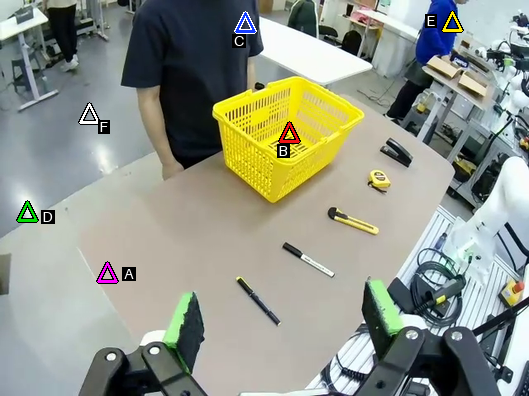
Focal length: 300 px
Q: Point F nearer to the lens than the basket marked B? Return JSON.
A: {"result": false}
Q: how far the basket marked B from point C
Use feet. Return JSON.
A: {"result_ft": 1.3}
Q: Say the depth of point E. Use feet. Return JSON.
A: {"result_ft": 5.5}
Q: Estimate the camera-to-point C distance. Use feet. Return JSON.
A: {"result_ft": 2.5}
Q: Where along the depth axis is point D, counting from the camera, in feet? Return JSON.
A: {"result_ft": 5.3}
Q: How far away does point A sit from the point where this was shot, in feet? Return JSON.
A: {"result_ft": 1.9}
